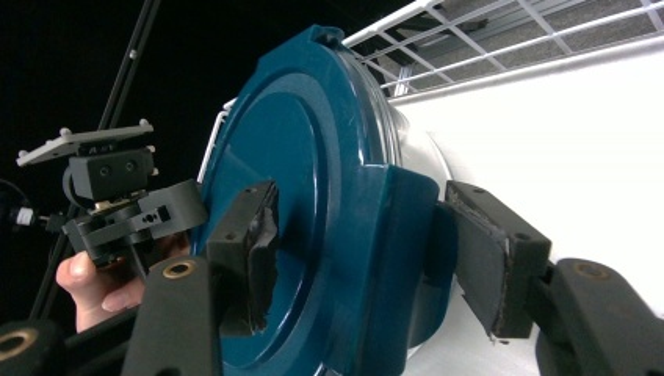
Question: Find the depth of the surface at (x=323, y=251). Answer in centimeters. Just the number.
Answer: 8.0

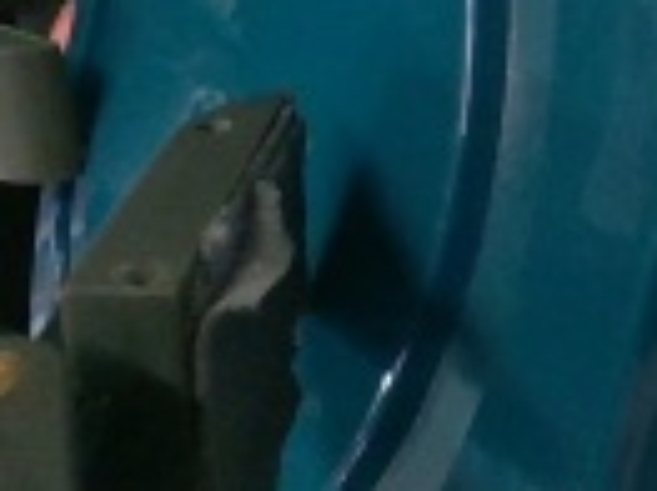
Question: Find the depth of the surface at (x=428, y=32). Answer in centimeters. Just the number.
Answer: 10.0

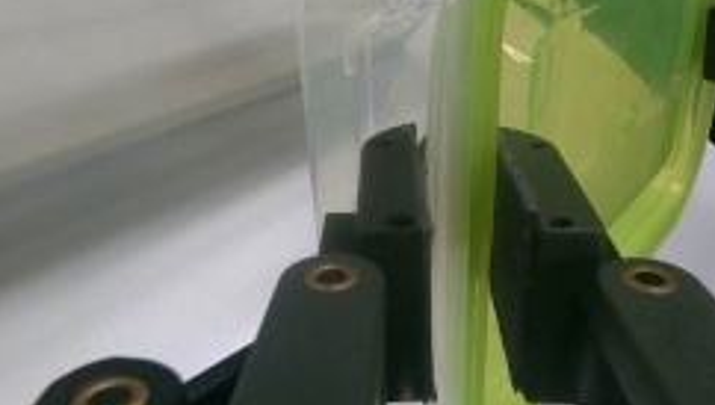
Question: Find the depth of the surface at (x=134, y=187). Answer in centimeters. Just the number.
Answer: 29.2

